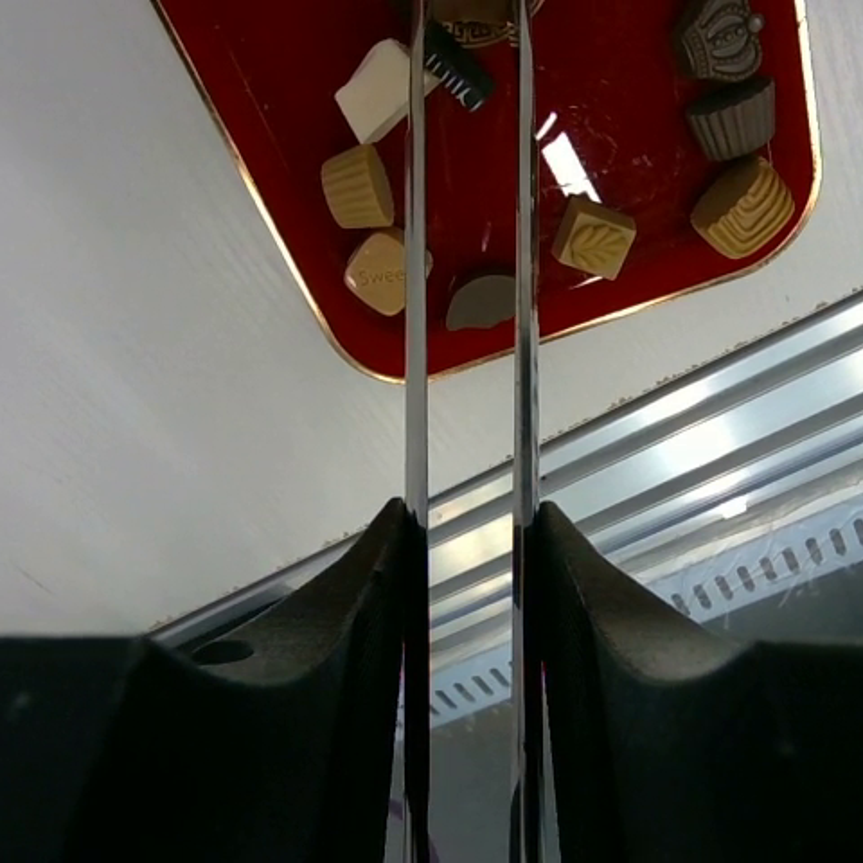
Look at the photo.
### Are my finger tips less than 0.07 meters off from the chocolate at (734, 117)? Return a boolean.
False

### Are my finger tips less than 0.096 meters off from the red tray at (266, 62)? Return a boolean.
False

